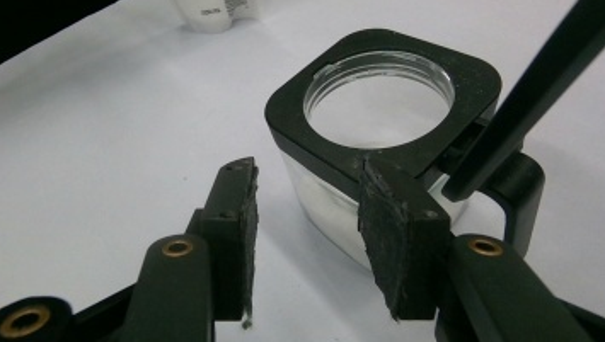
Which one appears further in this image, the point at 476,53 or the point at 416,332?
the point at 476,53

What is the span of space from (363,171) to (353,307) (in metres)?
0.104

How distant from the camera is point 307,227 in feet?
0.686

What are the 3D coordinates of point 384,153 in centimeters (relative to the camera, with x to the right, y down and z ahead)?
(2.5, -0.5, 11.7)

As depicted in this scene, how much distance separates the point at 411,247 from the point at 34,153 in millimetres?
341

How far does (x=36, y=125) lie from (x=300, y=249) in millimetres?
291

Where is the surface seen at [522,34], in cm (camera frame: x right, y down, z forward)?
(15.5, -9.6, 26.9)

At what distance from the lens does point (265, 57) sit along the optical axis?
318 millimetres

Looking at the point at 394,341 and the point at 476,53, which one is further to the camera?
the point at 476,53

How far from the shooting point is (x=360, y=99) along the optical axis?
17.9 cm

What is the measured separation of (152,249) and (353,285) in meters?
0.133

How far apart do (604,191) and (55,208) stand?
0.334 meters

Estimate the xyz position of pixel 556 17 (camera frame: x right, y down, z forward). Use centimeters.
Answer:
(18.1, -10.9, 27.3)

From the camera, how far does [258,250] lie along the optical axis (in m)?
0.206

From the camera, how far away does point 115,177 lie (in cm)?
26.4

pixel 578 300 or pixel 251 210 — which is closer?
pixel 251 210

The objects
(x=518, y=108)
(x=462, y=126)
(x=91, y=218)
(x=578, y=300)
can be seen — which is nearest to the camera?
(x=518, y=108)

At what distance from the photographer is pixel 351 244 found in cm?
18.0

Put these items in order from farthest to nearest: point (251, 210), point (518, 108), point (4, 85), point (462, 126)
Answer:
1. point (4, 85)
2. point (462, 126)
3. point (251, 210)
4. point (518, 108)

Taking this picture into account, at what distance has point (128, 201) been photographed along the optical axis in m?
0.247

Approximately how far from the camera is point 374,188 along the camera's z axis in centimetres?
8.9

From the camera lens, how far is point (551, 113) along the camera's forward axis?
8.80 inches

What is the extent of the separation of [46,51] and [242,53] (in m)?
0.268
